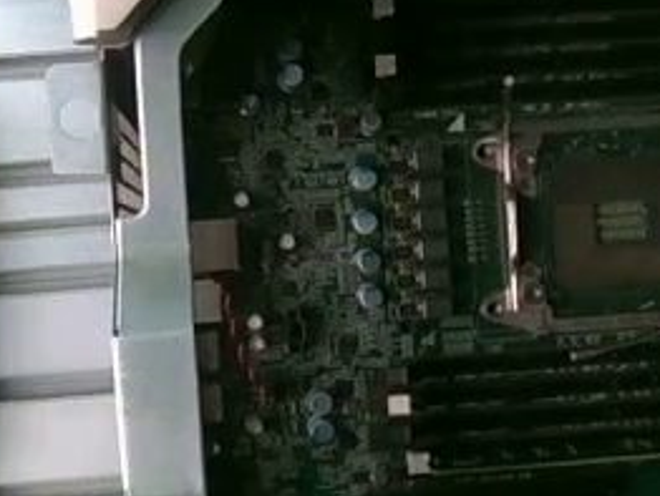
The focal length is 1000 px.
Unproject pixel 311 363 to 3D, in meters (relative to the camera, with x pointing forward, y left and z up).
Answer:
(0.354, 0.007, -0.041)

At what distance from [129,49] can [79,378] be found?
0.594 feet

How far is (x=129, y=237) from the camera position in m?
0.21

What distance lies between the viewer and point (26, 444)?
0.36 metres

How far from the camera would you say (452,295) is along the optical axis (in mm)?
358

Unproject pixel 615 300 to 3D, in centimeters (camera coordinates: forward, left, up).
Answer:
(36.3, -10.2, -1.9)

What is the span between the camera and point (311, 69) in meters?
0.35

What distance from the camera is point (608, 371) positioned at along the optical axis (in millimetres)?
362

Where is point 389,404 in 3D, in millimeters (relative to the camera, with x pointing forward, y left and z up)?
(348, -20, -55)

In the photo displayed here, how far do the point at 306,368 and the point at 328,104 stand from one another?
9.4 cm

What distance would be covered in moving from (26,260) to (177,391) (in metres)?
0.18

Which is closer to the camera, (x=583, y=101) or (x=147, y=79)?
(x=147, y=79)

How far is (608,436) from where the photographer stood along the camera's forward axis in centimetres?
36.0

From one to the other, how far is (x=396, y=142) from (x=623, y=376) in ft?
0.38

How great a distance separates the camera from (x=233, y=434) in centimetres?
35.0

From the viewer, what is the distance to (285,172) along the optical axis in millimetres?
354

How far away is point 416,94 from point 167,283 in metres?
0.17

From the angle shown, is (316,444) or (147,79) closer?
(147,79)

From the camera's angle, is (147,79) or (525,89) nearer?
(147,79)

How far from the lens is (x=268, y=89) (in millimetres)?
353

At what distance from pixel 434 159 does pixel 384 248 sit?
0.117ft
